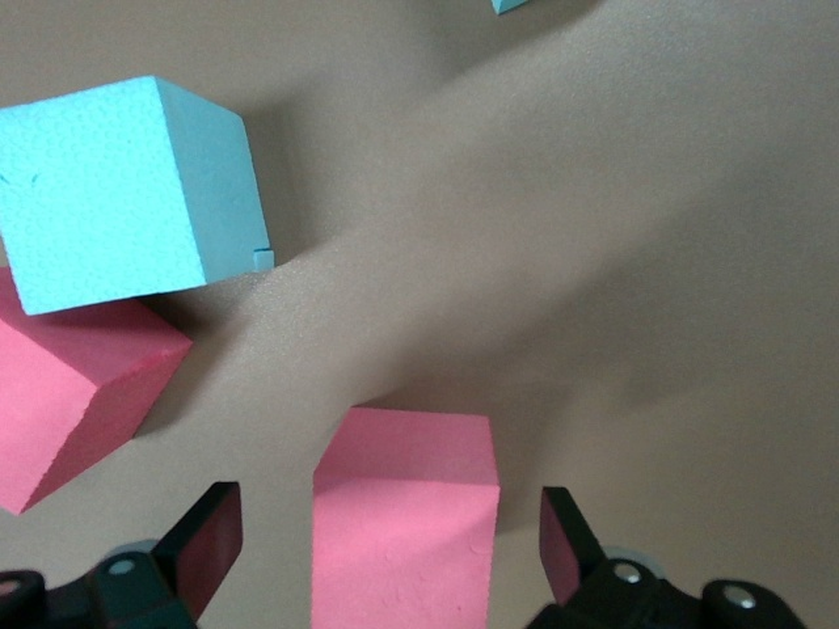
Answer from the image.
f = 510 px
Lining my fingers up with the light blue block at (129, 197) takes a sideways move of 2.9 inches left.
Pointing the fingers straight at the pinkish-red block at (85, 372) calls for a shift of 3.9 inches left and 1.8 inches up.
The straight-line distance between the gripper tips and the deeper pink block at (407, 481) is 0.5 inches.
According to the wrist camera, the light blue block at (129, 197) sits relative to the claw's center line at 3.9 inches up.
